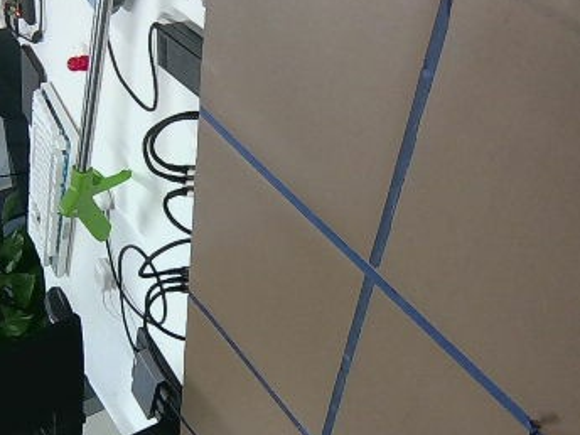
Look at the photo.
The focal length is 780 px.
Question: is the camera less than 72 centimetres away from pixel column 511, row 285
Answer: yes

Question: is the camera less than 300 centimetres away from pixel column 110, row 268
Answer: yes

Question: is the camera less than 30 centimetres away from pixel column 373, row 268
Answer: no

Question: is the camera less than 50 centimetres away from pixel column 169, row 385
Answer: no

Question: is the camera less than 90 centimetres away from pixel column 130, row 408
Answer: no

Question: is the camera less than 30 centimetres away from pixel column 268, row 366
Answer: no

